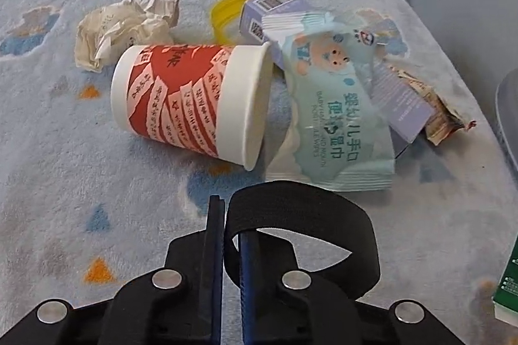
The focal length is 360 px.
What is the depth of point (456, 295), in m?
0.162
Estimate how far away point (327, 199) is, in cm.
11.2
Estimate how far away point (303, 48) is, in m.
0.198
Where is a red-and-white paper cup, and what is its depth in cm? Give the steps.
Pixel: (201, 98)
Endpoints: (183, 147), (196, 46)
Apparent span = sqrt((196 - 183)**2 + (147 - 46)**2) = 102 px
Actual span ~ 5.3 cm
Depth = focal length * actual span / apparent span = 360 * 5.3 / 102 = 18.7 cm
